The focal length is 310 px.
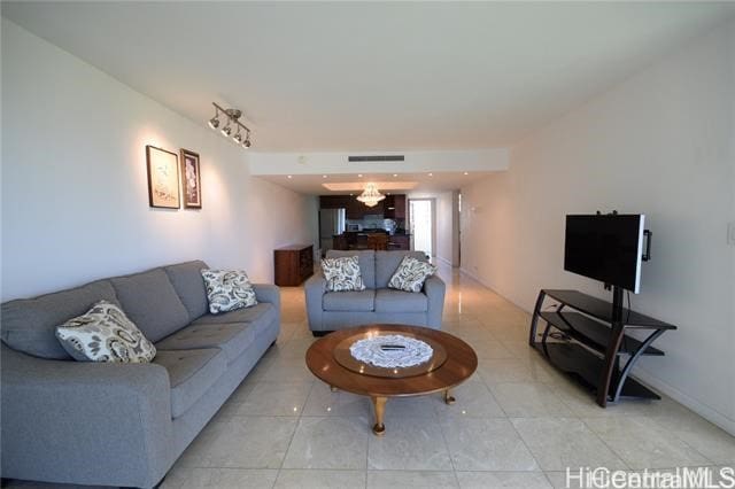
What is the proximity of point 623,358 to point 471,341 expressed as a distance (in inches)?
51.8

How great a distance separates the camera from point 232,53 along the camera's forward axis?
215 centimetres

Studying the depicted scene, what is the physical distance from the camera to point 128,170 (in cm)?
268

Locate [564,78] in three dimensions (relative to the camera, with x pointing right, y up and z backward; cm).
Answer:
(164, 138, -261)

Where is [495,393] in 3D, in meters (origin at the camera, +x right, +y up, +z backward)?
(0.99, -1.15, -2.42)

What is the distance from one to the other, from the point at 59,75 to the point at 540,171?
4.73 meters

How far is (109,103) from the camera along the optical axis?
2.51 metres

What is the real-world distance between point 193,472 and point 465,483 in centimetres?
144

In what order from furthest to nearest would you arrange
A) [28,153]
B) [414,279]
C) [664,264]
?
1. [414,279]
2. [664,264]
3. [28,153]

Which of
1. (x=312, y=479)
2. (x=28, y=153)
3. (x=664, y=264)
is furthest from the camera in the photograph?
(x=664, y=264)

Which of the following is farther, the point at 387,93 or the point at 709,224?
the point at 387,93

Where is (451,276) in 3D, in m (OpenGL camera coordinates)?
(1.97, -0.74, -7.32)

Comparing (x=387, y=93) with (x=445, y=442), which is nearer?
(x=445, y=442)

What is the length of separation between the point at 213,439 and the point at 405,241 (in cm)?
769

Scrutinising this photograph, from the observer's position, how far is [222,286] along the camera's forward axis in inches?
118

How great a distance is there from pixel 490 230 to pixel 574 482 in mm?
4618

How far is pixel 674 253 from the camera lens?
7.42ft

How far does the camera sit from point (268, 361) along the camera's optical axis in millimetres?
3025

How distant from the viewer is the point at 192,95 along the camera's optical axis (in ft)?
9.49

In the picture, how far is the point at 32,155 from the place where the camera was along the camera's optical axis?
6.41ft

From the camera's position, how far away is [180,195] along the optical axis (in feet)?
11.1

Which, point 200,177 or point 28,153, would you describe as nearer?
point 28,153

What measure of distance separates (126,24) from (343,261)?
2.73 meters
